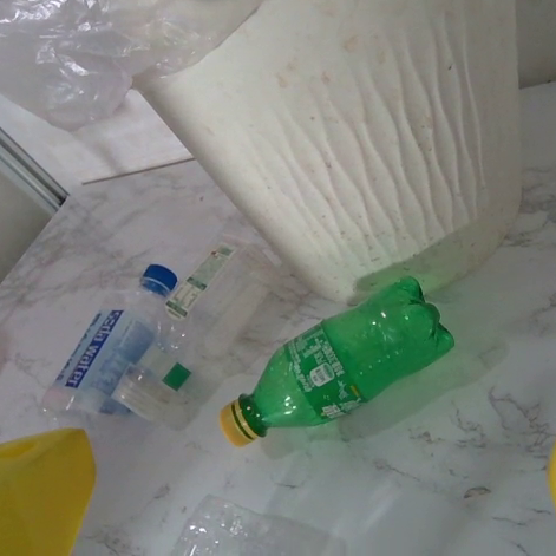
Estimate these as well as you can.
Of two statements, 'the bin at (391, 143) is left of the centre' and 'the bin at (391, 143) is right of the centre', which is true, the second or the first?
The second

If the camera were level and pointing due south, would the bin at (391, 143) be toward the east or west?
West

